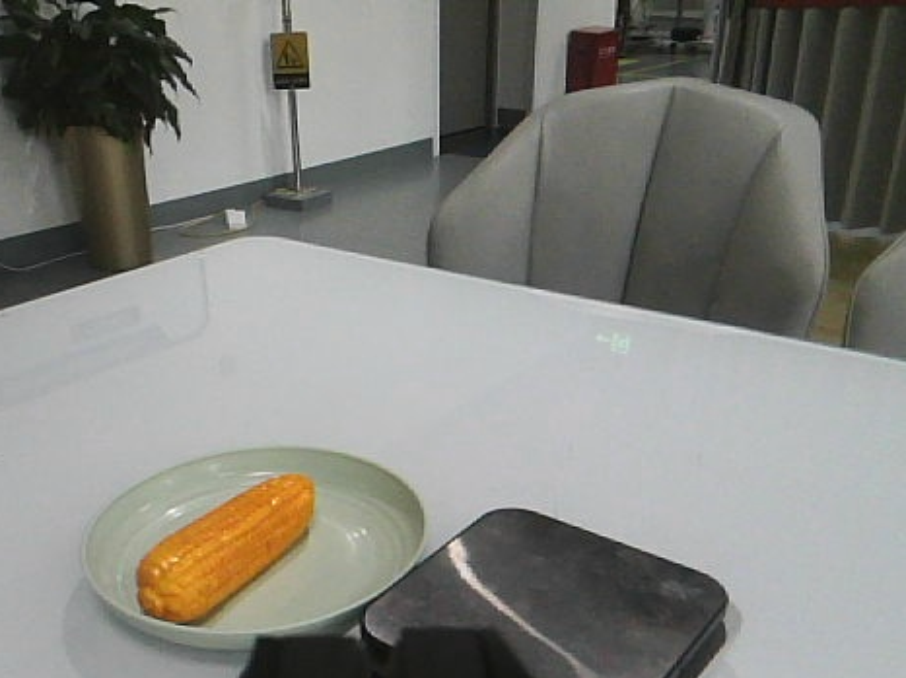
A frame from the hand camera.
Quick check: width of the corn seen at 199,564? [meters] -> Looks like 0.044 meters.
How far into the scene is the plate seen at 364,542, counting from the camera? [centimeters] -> Depth: 57.1 centimeters.
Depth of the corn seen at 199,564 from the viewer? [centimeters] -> About 49.7 centimeters from the camera.
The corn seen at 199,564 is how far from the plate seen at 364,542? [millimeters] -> ~114 millimeters
